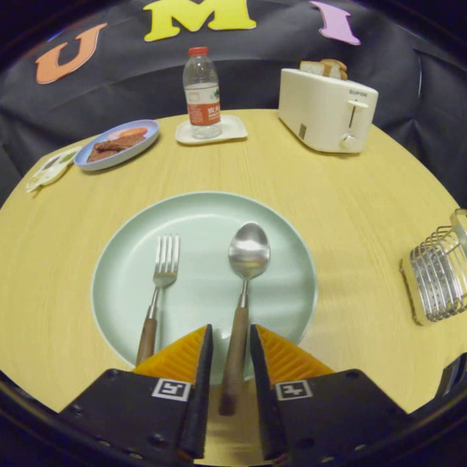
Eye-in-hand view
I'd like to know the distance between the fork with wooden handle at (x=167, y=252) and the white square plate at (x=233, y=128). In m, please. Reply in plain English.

They're about 0.335 metres apart.

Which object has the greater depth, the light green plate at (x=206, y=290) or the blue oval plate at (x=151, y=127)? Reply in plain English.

The blue oval plate is the more distant one.

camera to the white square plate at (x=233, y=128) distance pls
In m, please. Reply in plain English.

About 0.380 metres from the camera.

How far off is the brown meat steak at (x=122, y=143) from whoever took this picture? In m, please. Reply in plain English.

Approximately 0.336 metres.

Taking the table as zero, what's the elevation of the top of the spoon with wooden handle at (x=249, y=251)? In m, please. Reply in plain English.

It reaches 0.045 metres.

